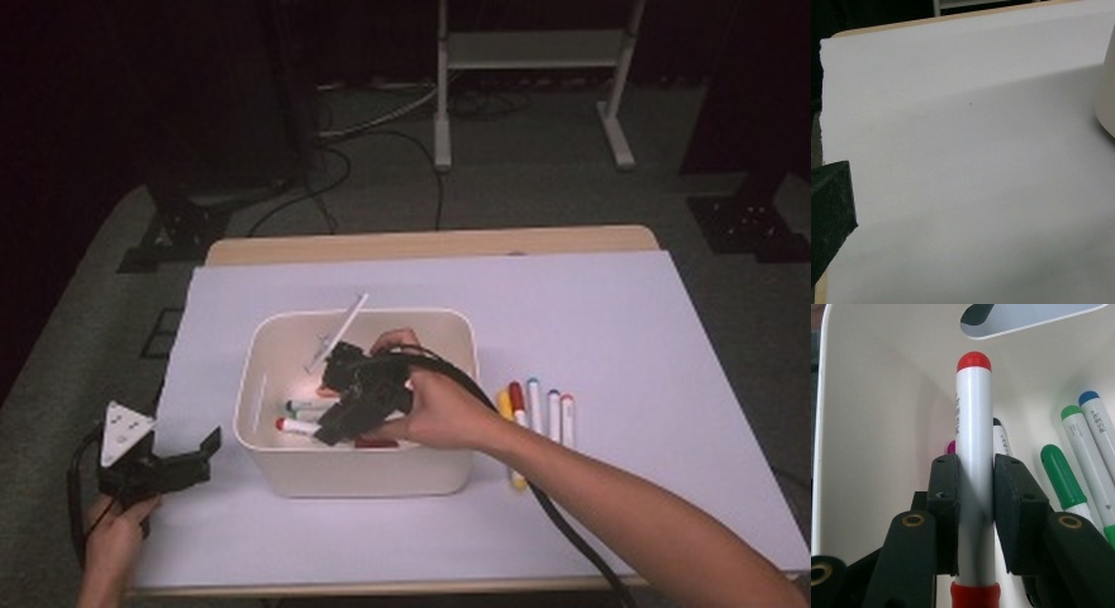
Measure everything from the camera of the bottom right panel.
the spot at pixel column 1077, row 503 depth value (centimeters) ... 18.2
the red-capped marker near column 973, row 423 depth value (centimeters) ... 10.0
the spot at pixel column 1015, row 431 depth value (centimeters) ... 21.6
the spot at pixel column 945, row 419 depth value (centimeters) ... 20.2
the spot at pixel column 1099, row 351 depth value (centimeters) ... 17.9
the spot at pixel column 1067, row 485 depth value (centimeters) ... 18.7
